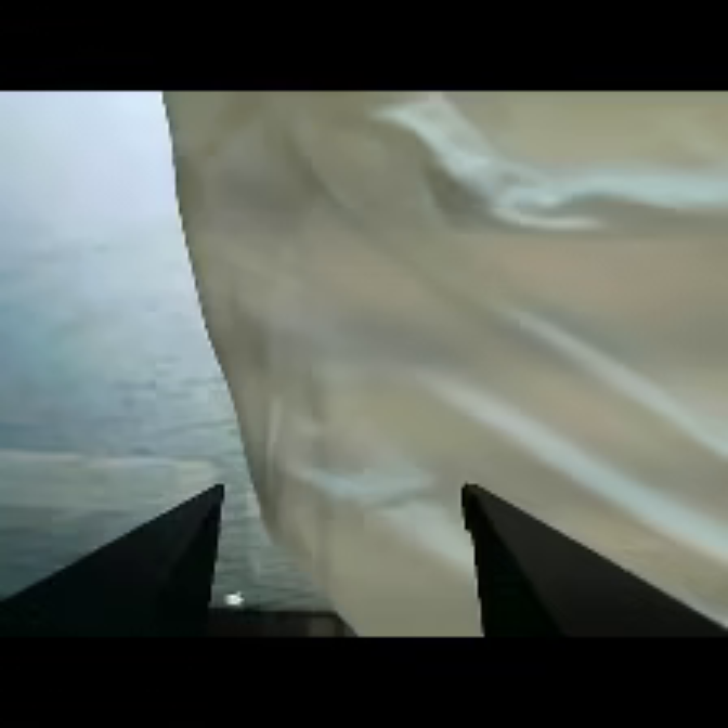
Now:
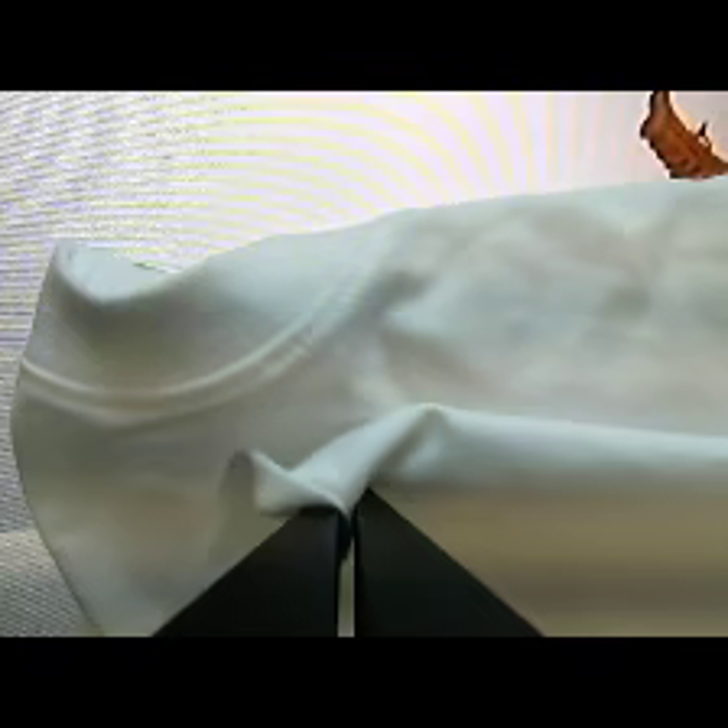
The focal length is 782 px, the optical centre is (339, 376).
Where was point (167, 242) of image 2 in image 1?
out of view
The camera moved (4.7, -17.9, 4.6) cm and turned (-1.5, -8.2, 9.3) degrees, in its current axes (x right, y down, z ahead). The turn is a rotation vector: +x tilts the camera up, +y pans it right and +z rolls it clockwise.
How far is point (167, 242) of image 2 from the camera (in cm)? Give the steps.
In image 1: out of view, so can't triangulate
Depth ~ 21.6 cm
